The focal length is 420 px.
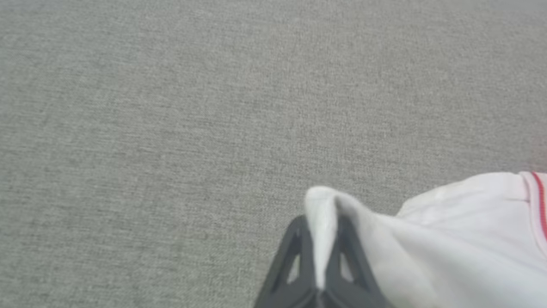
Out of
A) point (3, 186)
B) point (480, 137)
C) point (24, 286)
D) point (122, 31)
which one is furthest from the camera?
point (122, 31)

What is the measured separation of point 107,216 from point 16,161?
0.050m

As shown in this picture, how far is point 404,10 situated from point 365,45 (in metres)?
0.067

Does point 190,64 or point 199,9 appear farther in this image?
point 199,9

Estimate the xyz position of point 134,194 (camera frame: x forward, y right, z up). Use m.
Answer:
(0.184, -0.057, -0.017)

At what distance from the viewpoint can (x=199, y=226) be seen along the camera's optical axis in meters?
0.175

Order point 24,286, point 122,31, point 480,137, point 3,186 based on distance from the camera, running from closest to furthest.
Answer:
point 24,286, point 3,186, point 480,137, point 122,31

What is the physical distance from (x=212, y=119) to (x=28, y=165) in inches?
3.15

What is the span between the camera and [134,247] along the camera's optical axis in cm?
16.8

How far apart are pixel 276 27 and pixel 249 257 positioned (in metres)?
0.165

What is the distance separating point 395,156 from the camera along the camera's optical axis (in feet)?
0.673

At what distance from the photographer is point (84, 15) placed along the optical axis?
271 mm

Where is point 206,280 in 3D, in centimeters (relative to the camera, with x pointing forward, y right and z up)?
(16.1, -2.5, -4.8)

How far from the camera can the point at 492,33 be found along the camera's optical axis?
0.304 metres

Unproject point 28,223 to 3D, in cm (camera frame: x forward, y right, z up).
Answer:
(17.3, -9.4, -2.7)

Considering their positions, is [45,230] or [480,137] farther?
[480,137]

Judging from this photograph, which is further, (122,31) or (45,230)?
(122,31)

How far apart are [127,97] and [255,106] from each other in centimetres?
6.2

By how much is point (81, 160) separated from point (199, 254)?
0.069 meters

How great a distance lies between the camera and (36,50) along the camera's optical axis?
0.245 m

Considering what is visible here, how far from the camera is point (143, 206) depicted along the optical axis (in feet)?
0.591

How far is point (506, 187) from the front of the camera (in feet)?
0.586

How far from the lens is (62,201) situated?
0.180 meters
